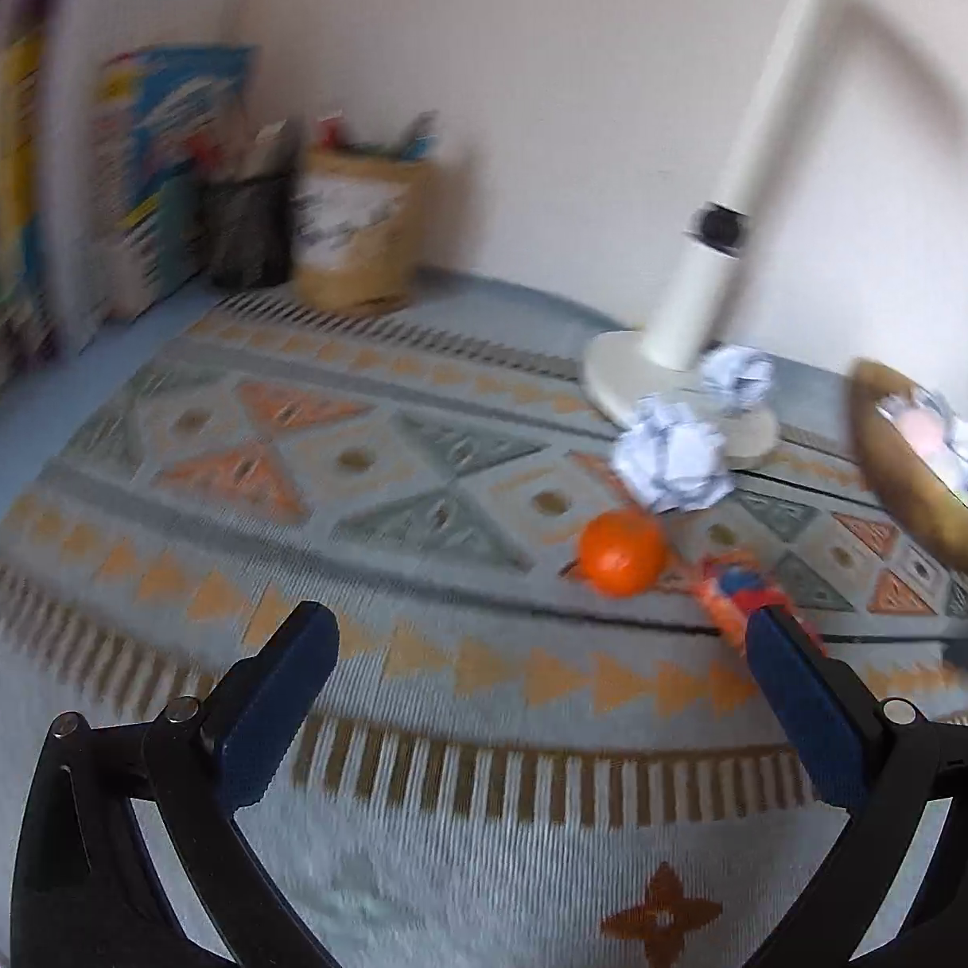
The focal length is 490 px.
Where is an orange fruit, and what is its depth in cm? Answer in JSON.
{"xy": [620, 546], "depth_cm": 19.1}
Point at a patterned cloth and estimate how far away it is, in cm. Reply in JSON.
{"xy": [527, 768], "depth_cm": 14.1}
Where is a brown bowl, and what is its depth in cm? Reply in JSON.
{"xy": [911, 491], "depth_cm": 26.7}
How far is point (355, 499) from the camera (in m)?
0.209
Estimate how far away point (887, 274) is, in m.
0.358
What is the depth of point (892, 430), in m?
0.276
